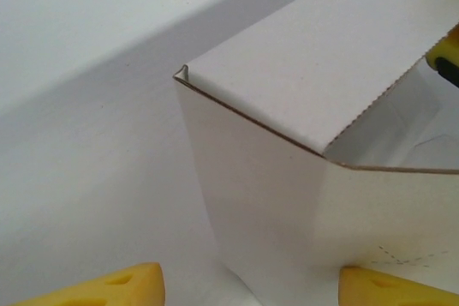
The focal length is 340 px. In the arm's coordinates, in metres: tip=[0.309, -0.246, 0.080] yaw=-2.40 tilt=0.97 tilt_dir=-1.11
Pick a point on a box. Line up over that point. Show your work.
Box: pixel (352, 196)
Spot straight below the gripper: (201, 295)
Error right in the image: about 0.004 m
Error up in the image: about 0.013 m
Image right, in the arm's axes = (cos(yaw), sin(yaw)) = (cos(-2.40), sin(-2.40)) = (-0.737, -0.675)
Image up, in the arm's axes = (-sin(yaw), cos(yaw)) = (0.675, -0.737)
Move = error right * image right + error up * image up = 0.004 * (-0.737, -0.675) + 0.013 * (0.675, -0.737) = (0.006, -0.012) m
Target = tip + move = (0.309, -0.246) + (0.006, -0.012) = (0.315, -0.258) m
Distance to move = sqrt(0.006^2 + (-0.012)^2) = 0.013 m
Lined up before moving (within 0.02 m)? 0.013 < 0.02, so yes
